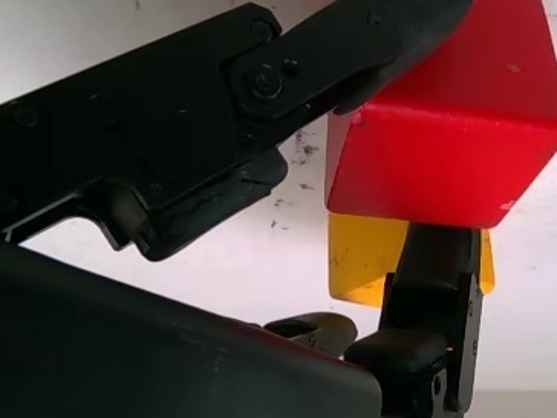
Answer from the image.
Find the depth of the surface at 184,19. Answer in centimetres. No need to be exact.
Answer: 17 cm from the camera.
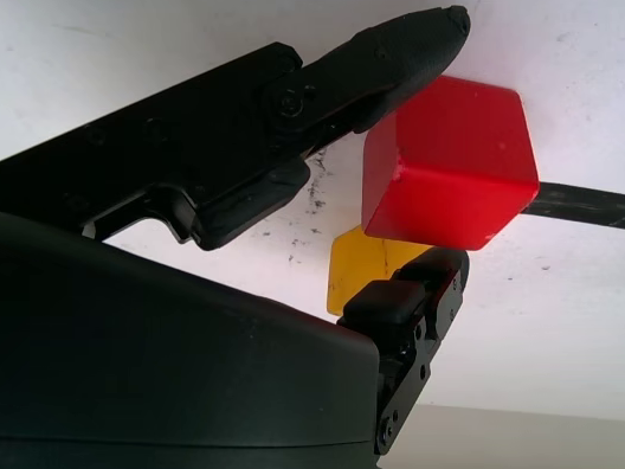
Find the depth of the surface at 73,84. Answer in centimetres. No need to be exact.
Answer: 19 cm from the camera.
